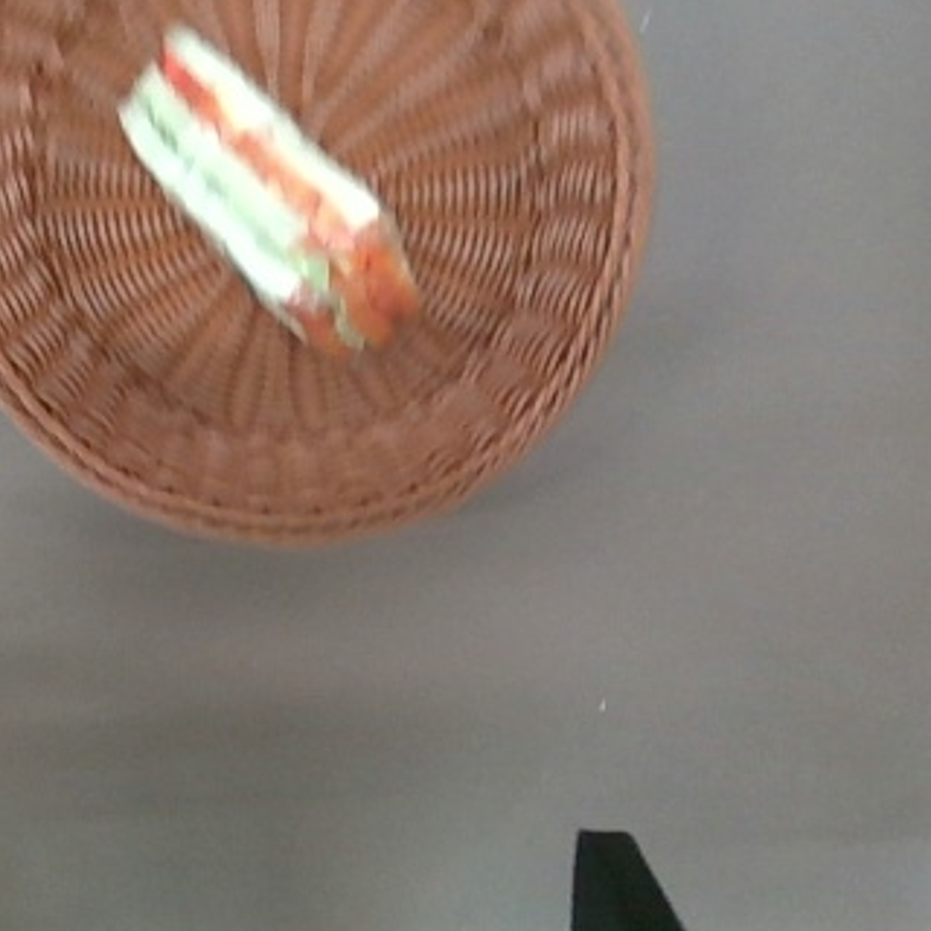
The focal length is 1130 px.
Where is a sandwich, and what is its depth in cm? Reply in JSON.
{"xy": [269, 190], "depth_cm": 39.5}
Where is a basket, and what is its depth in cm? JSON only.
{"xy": [24, 240], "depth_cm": 48.7}
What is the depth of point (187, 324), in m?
0.51
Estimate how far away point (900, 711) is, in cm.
58.1
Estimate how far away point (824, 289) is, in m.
0.51
